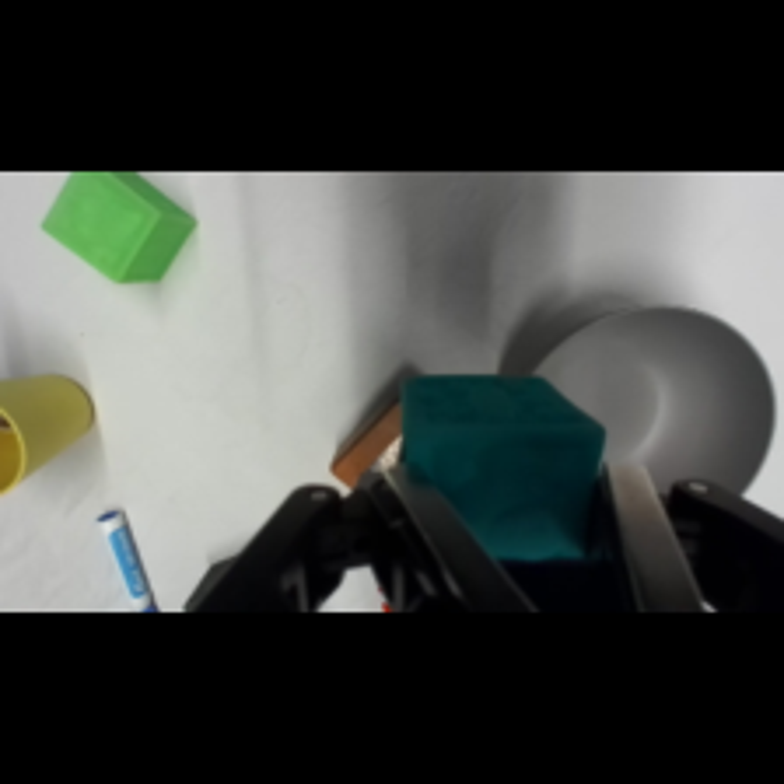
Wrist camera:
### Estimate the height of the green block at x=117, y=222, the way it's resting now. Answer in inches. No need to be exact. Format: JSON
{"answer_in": 2}

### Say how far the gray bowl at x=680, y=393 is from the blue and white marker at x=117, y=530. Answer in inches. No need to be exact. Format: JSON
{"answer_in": 19}

